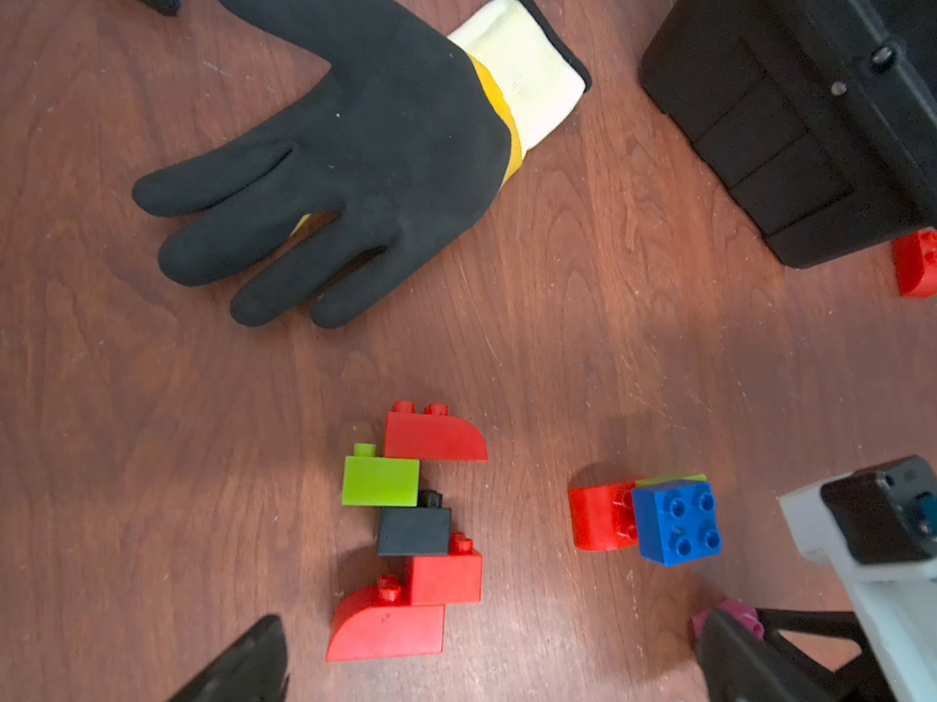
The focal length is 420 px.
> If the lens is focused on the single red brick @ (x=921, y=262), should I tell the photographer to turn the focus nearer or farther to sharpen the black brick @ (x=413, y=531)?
nearer
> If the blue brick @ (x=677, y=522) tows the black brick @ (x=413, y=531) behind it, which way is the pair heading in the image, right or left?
right
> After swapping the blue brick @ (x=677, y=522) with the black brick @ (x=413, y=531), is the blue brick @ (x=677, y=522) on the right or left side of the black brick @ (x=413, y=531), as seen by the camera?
left
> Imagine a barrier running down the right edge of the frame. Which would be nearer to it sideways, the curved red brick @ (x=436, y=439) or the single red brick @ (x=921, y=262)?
the single red brick
